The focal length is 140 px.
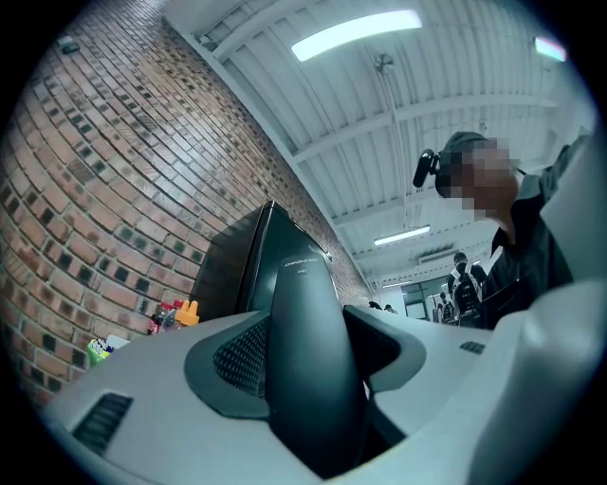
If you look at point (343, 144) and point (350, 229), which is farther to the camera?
point (350, 229)

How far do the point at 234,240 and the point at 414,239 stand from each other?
13.200 feet

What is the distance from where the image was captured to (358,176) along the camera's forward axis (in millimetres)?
2000

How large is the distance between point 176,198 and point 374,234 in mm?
3395

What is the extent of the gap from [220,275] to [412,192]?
113.47 inches

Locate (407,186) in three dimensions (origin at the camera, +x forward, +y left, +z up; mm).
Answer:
(1999, -1715, 924)

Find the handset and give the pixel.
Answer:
(310, 352)

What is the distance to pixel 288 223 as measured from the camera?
43.0cm

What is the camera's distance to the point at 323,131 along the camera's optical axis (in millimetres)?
1499

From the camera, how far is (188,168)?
0.501 metres

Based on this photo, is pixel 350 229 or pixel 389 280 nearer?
pixel 350 229

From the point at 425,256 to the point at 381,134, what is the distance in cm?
370.0

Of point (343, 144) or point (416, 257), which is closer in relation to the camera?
point (343, 144)

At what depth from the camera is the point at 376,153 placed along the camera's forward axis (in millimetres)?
1674

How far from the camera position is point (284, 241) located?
0.386m

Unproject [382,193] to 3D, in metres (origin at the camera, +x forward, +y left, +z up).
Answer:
(2.214, -1.344, 0.822)

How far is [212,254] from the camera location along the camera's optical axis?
46.6 cm

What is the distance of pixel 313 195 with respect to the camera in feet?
6.256
